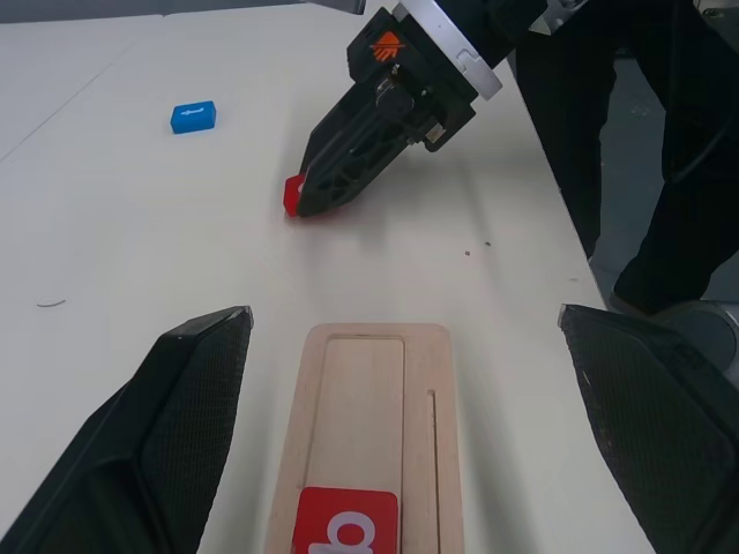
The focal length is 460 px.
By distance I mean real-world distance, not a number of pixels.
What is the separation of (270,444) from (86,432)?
0.373 ft

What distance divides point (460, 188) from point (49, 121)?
1.163ft

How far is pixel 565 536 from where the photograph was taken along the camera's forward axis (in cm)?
13.9

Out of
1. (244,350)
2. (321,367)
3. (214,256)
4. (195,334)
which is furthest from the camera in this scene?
(214,256)

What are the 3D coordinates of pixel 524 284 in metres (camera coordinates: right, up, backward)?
(0.072, -0.001, -0.211)

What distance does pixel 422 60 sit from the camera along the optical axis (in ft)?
0.637

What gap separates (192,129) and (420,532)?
1.048 feet

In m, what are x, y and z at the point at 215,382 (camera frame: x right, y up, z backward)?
(-0.028, -0.018, -0.082)

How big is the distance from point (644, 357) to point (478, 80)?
0.160m

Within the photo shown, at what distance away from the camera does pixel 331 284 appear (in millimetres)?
221

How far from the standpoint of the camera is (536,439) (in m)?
0.160

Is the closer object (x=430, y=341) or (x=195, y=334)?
(x=195, y=334)

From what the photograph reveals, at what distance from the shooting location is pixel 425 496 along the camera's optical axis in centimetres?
14.5

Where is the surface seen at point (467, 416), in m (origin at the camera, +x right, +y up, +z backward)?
(0.036, -0.050, -0.169)

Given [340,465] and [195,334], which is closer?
[195,334]

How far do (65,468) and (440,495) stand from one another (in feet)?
0.381

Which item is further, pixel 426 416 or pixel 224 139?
pixel 224 139

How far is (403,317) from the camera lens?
203mm

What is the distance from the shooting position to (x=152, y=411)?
0.063 m

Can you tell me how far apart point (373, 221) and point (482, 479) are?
5.68 inches

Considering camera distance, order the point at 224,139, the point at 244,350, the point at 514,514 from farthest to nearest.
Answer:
the point at 224,139, the point at 514,514, the point at 244,350

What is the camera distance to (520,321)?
197mm

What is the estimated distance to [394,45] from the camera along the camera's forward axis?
0.195m
